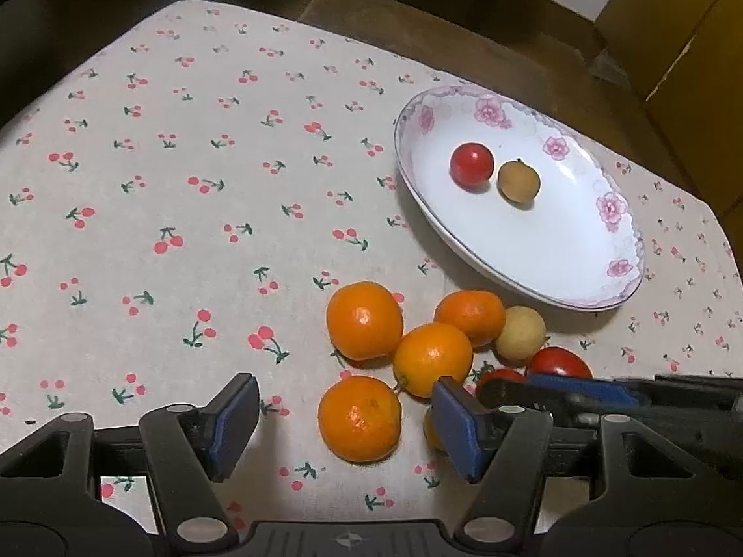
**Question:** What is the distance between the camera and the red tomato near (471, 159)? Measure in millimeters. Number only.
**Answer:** 291

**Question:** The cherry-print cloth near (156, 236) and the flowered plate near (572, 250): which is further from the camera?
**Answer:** flowered plate

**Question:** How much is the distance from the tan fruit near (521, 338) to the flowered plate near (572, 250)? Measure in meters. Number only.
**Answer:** 0.111

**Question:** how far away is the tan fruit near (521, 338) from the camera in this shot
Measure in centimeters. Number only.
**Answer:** 23.2

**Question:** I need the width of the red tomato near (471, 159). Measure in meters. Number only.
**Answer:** 0.028

